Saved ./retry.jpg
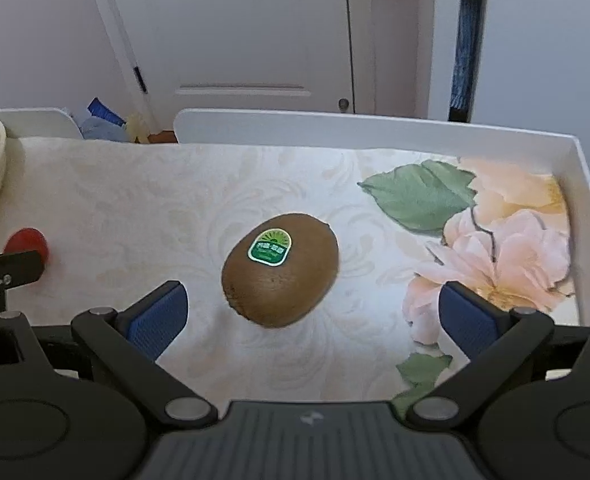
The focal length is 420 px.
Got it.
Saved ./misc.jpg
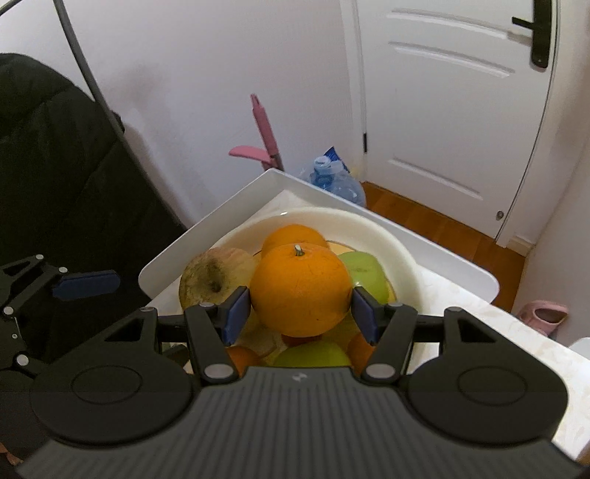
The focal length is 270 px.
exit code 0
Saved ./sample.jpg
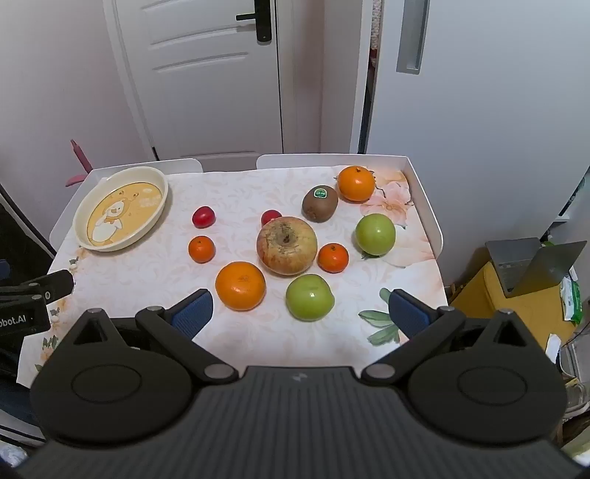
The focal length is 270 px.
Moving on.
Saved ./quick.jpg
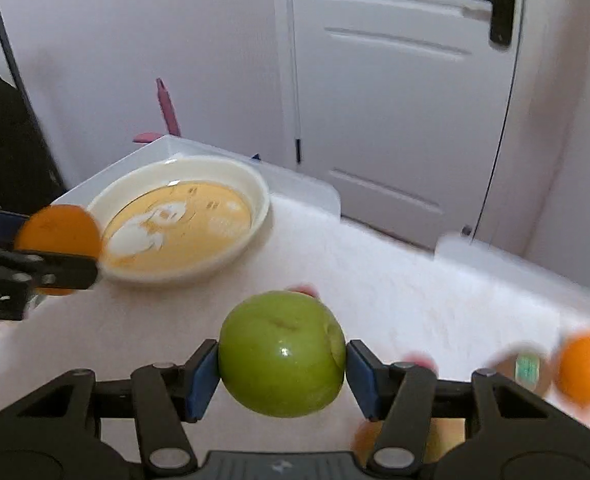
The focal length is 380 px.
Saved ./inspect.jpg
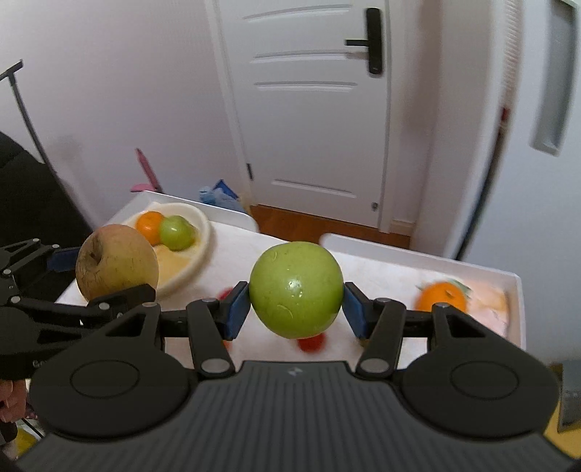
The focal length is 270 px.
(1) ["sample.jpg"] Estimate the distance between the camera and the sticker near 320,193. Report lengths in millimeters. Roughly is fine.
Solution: The depth is 400 millimetres.
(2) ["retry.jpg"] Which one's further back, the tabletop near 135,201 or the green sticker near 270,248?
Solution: The tabletop is more distant.
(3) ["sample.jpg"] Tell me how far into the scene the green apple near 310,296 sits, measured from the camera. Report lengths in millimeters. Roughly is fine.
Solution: Estimated at 285 millimetres.
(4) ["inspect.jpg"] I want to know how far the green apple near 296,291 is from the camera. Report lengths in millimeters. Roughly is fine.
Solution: Around 118 millimetres.
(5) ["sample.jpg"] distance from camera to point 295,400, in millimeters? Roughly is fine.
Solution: 48 millimetres or so.
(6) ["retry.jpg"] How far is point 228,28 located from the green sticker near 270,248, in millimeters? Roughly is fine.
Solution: Roughly 1150 millimetres.
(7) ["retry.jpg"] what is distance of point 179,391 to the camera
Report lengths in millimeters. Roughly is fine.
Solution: 66 millimetres.
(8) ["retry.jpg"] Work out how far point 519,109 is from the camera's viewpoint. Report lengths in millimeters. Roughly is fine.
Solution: Estimated at 288 millimetres.
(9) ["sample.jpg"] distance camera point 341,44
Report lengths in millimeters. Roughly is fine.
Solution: 535 millimetres, roughly.
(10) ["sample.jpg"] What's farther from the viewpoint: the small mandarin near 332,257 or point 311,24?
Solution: It's point 311,24.
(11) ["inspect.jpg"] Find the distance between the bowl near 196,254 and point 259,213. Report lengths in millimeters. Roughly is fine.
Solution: ~1330 millimetres
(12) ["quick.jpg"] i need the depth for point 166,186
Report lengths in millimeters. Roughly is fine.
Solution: Approximately 443 millimetres.
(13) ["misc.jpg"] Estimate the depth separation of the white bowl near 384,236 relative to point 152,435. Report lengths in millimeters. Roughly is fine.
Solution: The gap is 198 millimetres.
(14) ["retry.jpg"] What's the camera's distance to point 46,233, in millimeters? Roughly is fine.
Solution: Approximately 274 millimetres.
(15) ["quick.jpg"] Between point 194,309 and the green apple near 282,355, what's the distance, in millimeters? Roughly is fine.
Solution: Just about 213 millimetres.
